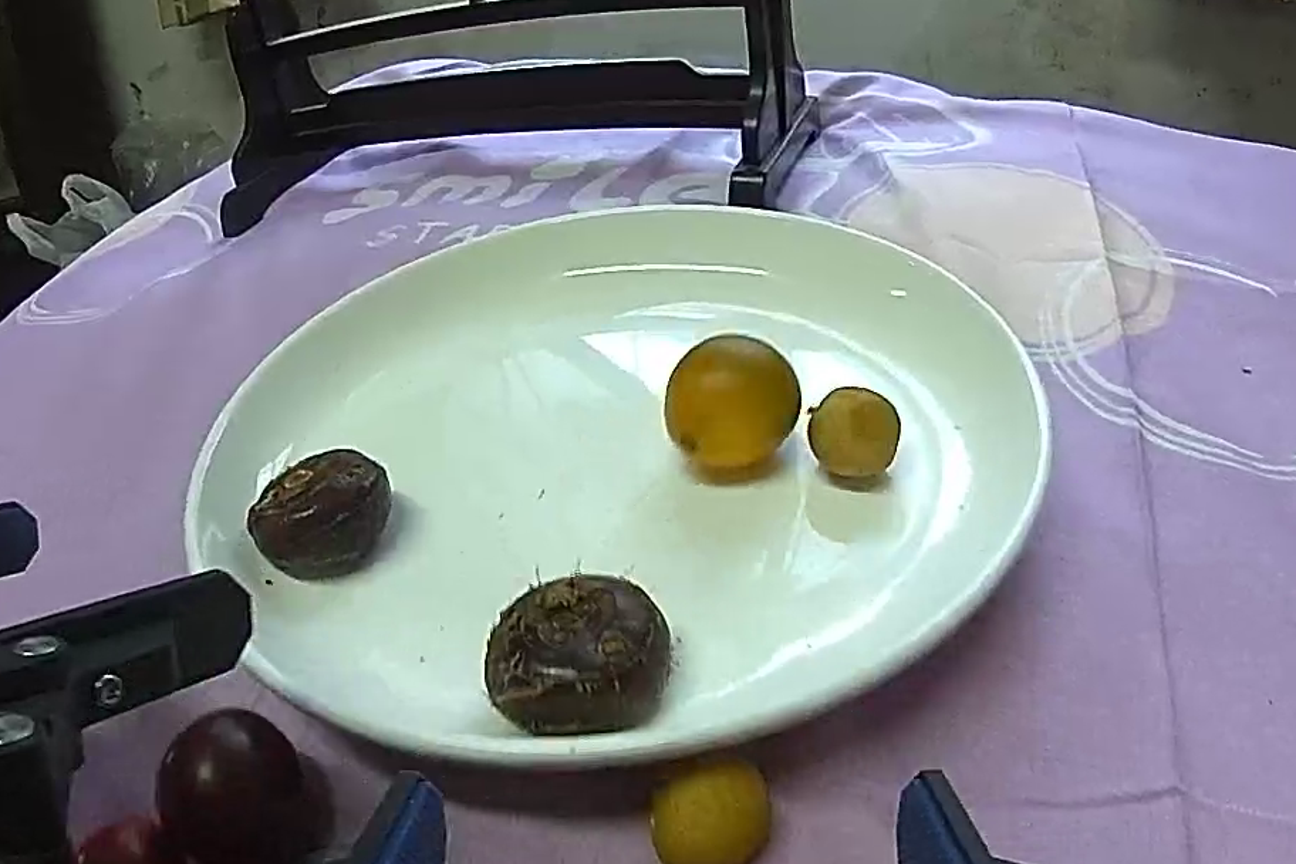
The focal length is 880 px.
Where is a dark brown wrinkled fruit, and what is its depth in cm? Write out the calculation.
Pixel: (579, 651)
Edges: (486, 654), (671, 654)
Apparent size = 671 − 486 = 185 px
Actual size ≈ 4.1 cm
Distance from the camera = focal length × actual size ÷ apparent size = 880 × 4.1 ÷ 185 = 19.5 cm
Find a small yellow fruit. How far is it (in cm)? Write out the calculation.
Pixel: (712, 812)
Edges: (652, 841), (769, 807)
Apparent size = √((769 − 652)² + (841 − 807)²) = 122 px
Actual size ≈ 2.5 cm
Distance from the camera = focal length × actual size ÷ apparent size = 880 × 2.5 ÷ 122 = 18.0 cm
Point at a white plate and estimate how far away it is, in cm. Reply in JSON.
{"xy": [499, 368], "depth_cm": 30.9}
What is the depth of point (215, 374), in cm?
34.5
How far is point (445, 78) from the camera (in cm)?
46.4
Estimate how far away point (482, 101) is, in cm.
46.3
